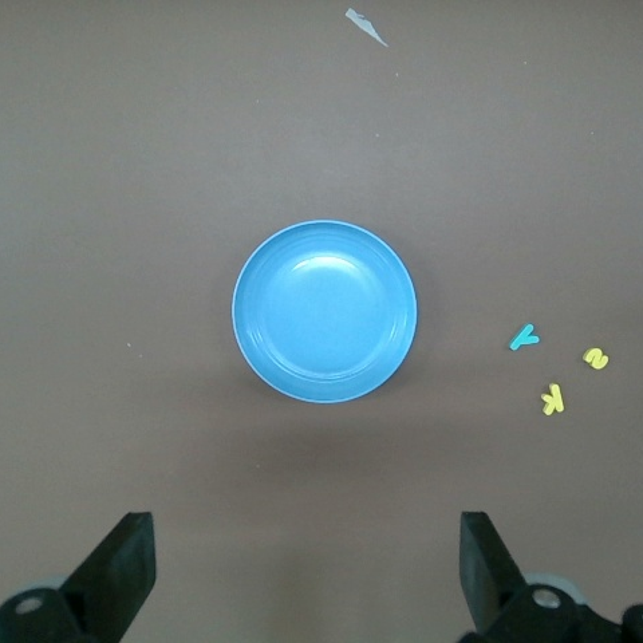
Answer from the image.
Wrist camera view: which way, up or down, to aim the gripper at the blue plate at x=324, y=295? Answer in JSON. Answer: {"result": "up"}
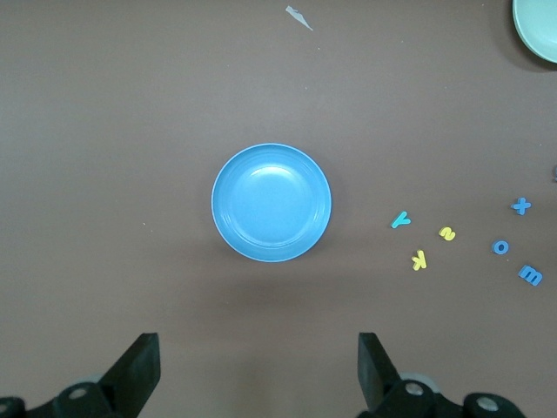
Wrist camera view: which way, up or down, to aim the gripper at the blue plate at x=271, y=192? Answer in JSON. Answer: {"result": "up"}
